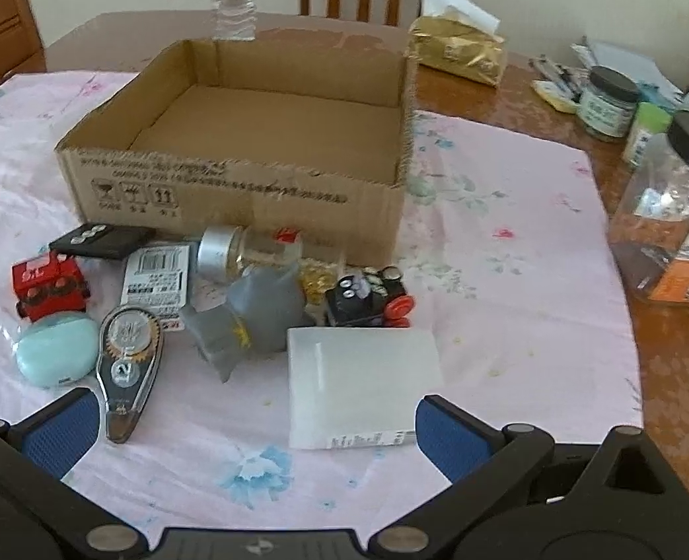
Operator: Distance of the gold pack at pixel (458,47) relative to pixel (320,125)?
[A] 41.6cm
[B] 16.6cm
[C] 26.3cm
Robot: [C] 26.3cm
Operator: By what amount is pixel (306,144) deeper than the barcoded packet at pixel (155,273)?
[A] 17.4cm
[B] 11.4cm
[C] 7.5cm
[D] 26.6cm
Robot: [B] 11.4cm
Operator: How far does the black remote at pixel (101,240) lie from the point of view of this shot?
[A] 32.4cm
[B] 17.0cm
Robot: [A] 32.4cm
